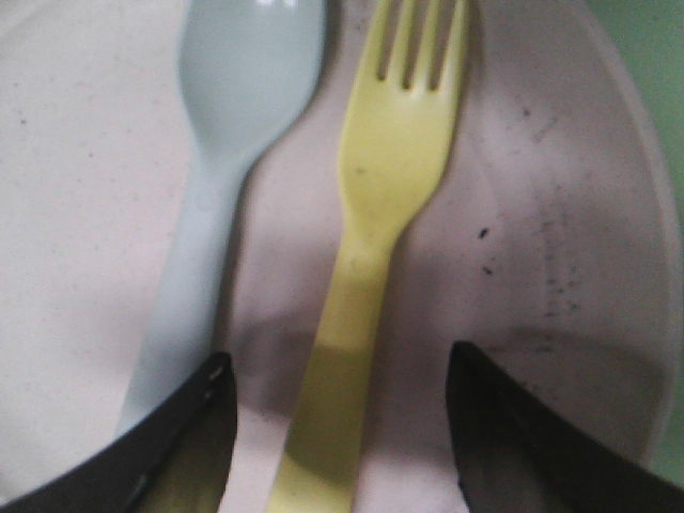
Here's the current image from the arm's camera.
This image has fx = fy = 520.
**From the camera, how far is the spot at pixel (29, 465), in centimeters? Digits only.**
13.5

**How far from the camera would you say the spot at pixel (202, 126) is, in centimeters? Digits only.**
12.0

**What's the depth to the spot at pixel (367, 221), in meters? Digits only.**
0.119

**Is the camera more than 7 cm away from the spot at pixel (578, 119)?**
yep

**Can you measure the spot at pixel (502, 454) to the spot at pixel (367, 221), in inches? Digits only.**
2.2

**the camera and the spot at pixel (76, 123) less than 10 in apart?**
yep

